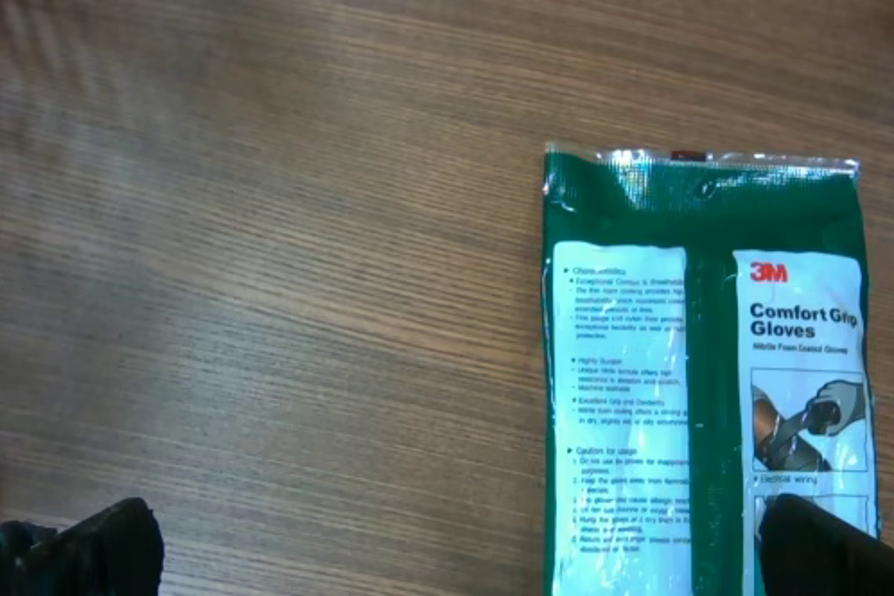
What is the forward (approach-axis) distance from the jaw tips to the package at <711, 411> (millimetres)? 113 millimetres
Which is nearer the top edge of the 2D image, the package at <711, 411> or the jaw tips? The package at <711, 411>
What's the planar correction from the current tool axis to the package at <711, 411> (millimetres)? Right 94 millimetres, down 54 millimetres
